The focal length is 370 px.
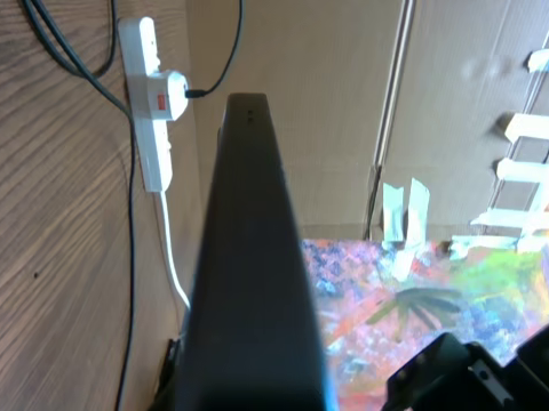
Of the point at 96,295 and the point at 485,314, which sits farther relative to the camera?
the point at 485,314

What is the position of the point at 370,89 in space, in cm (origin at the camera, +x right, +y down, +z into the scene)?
(20.8, -25.5, 83.1)

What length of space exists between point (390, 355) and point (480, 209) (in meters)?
0.600

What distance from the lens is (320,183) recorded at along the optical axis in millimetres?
944

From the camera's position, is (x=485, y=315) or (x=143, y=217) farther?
(x=485, y=315)

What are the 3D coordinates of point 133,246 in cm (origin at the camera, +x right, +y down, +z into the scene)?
(-16.4, 4.7, 42.0)

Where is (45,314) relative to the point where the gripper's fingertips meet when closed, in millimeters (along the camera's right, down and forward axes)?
(-153, 43, 153)

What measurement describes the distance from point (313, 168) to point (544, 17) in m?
0.548

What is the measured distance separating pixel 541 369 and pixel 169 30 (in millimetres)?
613

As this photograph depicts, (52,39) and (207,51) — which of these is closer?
(52,39)

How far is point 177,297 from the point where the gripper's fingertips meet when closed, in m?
0.609

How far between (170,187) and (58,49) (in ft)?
1.176

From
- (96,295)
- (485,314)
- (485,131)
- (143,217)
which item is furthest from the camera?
(485,314)

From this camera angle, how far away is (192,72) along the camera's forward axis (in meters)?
0.788

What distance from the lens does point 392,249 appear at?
3.479 ft

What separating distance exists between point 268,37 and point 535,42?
55.3 cm

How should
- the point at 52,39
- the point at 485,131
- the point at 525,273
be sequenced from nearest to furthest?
the point at 52,39 → the point at 485,131 → the point at 525,273

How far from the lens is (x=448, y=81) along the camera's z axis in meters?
0.832

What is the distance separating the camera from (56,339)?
0.259 ft

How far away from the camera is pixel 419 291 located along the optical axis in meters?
1.145

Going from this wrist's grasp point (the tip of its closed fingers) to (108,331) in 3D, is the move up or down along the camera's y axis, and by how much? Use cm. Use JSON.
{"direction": "down", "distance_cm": 9.2}

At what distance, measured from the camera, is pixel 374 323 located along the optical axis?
1.208 m

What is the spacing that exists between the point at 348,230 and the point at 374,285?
0.227 m

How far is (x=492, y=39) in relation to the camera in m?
0.791

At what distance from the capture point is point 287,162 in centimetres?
91.2

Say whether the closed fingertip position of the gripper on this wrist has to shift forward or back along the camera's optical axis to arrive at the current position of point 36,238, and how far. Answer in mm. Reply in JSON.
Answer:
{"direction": "forward", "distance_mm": 142}

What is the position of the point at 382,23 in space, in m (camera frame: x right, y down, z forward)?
(0.217, -0.368, 0.763)
